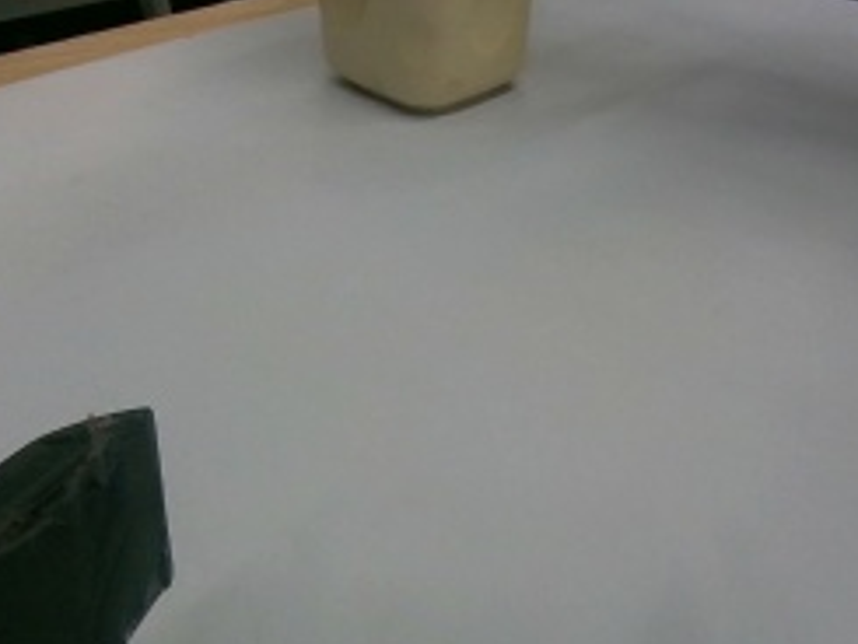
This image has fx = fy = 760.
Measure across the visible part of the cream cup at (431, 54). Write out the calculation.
Actual span ≈ 9.5 cm
Endpoints: (327, 54), (523, 54)
Apparent span = 523 - 327 = 196 px
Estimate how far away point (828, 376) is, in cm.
23.8
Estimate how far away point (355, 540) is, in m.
0.18
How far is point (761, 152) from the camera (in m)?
0.35
